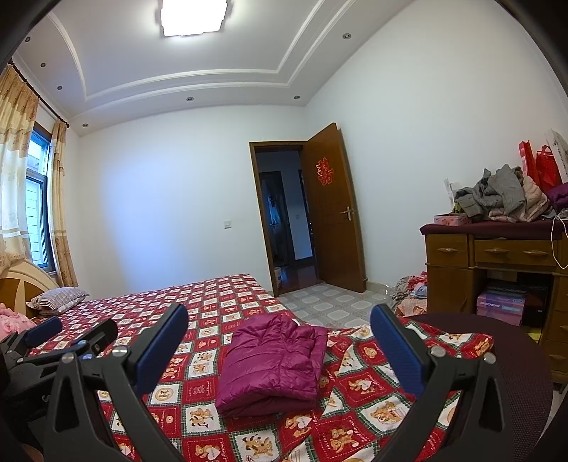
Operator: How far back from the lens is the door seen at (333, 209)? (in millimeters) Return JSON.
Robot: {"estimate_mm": 2618}
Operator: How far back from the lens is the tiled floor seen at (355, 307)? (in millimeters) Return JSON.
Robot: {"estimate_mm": 2050}
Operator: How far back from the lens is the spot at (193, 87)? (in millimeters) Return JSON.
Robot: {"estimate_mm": 1891}
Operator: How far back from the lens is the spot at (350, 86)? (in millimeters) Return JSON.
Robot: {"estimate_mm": 1827}
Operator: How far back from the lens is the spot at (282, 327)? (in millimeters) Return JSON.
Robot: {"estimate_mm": 530}
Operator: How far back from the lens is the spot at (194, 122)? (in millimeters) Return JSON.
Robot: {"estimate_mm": 2339}
